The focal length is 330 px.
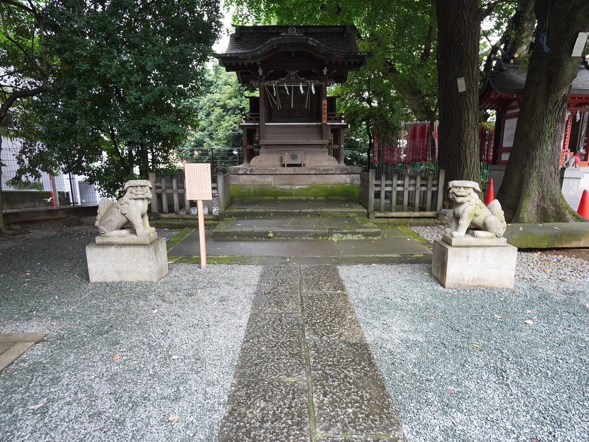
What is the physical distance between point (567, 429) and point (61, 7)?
28.6 feet

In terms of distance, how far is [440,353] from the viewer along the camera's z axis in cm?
256

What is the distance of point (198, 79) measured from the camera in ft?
23.0

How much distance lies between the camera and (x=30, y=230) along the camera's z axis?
747 centimetres

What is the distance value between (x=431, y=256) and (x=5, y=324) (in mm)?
5088

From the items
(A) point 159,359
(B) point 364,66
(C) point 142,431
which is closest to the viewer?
(C) point 142,431

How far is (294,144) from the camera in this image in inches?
391

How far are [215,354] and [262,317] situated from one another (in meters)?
0.66

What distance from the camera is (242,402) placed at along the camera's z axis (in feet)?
6.78

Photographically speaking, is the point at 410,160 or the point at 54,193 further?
the point at 410,160

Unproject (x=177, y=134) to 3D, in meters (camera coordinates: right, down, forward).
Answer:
(-2.71, -2.01, 7.62)

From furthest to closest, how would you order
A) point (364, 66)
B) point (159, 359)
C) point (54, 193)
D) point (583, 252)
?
point (364, 66), point (54, 193), point (583, 252), point (159, 359)

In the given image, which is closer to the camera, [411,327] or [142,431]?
[142,431]

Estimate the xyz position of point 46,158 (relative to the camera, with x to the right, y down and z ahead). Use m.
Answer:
(-6.33, -1.60, 8.34)

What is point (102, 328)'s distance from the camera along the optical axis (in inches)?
117

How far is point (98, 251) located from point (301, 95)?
319 inches

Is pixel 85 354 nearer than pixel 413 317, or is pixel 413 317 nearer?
pixel 85 354

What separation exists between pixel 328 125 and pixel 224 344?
27.8 ft

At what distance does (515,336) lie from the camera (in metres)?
2.82

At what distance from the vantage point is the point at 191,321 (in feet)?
10.1

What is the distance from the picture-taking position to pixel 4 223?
7148 mm

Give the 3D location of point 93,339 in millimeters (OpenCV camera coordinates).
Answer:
(-1701, 1007, 2775)

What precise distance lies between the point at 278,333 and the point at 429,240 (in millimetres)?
3988
